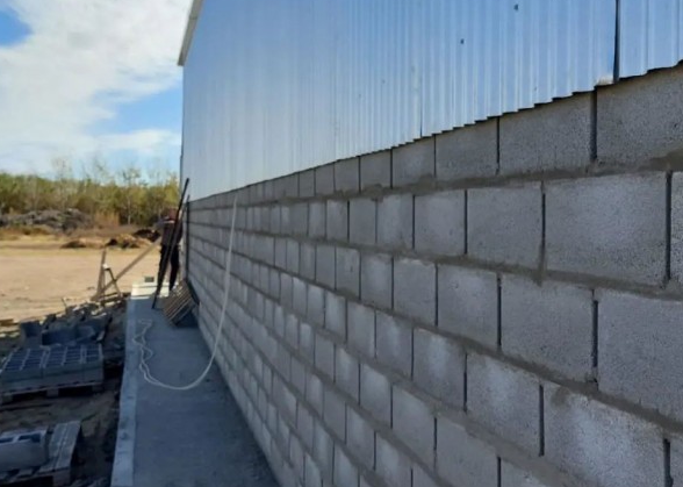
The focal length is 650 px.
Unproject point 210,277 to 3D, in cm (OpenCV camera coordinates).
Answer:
(-176, 45, 871)

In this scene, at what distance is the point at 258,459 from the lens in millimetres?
4918

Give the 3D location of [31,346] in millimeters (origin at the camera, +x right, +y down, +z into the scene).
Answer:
(-4428, 1480, 9266)

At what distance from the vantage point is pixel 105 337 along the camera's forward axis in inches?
421

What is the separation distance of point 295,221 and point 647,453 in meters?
3.06

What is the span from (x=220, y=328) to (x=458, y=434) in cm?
553

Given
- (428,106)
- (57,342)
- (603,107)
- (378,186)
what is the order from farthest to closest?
(57,342), (378,186), (428,106), (603,107)

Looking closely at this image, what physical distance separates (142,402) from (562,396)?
5.51 m

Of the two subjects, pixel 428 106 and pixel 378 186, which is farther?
pixel 378 186

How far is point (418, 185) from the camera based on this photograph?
2.36 m

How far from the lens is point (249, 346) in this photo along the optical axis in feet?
18.8

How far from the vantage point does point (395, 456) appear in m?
2.51

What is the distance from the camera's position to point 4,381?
292 inches

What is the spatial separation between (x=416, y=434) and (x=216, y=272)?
20.0 feet

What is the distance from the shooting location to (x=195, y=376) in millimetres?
7489

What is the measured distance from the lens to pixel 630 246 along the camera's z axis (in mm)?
1357

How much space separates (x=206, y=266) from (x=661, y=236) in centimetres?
841

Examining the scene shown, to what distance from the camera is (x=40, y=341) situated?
369 inches

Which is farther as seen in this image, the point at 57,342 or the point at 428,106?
the point at 57,342

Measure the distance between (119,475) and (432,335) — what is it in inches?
132

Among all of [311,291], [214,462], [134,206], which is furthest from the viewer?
[134,206]

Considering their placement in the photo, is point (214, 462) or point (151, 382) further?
point (151, 382)

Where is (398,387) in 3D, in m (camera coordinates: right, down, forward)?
(0.22, 0.56, 2.49)
